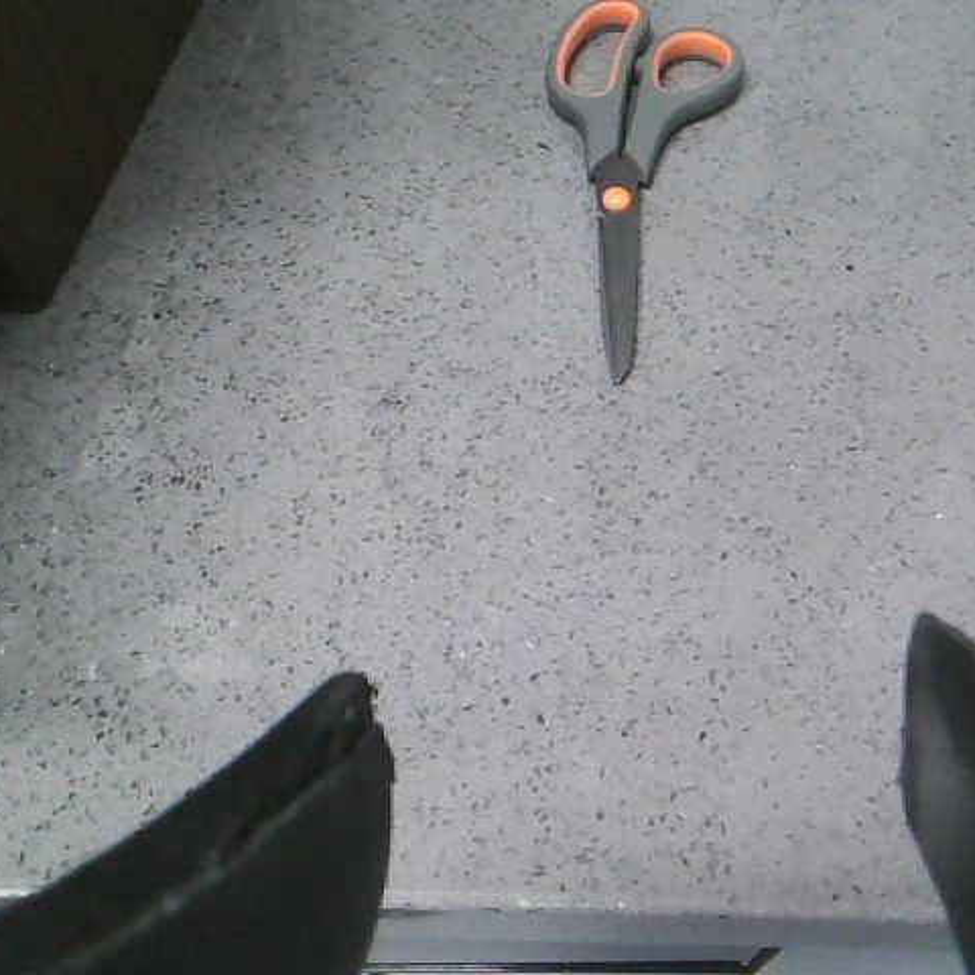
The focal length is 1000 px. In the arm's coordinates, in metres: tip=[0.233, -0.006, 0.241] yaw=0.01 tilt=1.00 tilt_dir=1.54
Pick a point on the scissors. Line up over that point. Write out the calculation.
Scissors: at (626, 122)
Going straight down, the gripper lands at: (626, 969)
Gap right in the picture ≈ 0.003 m
Gap up in the picture ≈ 0.295 m
Picture right, in the arm's axes = (cos(yaw), sin(yaw)) = (cos(0.01), sin(0.01)) = (1.000, 0.010)
Picture up, in the arm's axes = (-sin(yaw), cos(yaw)) = (-0.010, 1.000)
Move = gap right × picture right + gap up × picture up = 0.003 × (1.000, 0.010) + 0.295 × (-0.010, 1.000) = (0.000, 0.295) m
Goal = tip + move = (0.233, -0.006) + (0.000, 0.295) = (0.233, 0.289) m
Distance to move = √(0.000² + 0.295²) = 0.295 m
Lined up already (within 0.02 m)? 0.295 ≥ 0.02, so no
